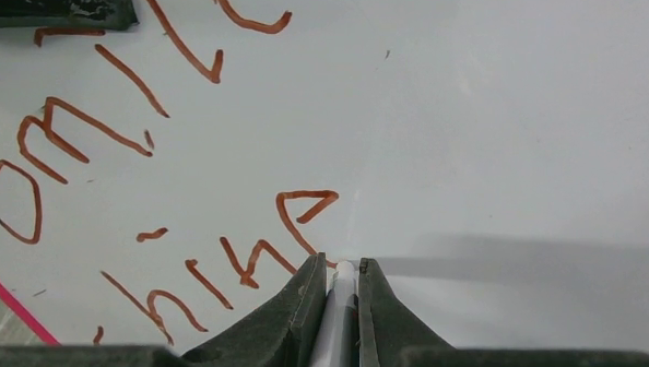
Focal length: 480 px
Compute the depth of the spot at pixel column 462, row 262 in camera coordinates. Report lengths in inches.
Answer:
It's about 7.3 in away.
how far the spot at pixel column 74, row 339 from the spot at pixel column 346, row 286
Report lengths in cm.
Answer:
Just about 17.9 cm.
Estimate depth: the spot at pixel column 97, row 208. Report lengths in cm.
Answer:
About 21.1 cm from the camera.
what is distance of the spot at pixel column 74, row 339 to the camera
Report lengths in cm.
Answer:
Depth: 24.4 cm.
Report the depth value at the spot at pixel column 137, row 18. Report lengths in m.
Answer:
I'd say 0.176 m.
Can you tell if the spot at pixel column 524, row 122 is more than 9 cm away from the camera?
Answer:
yes
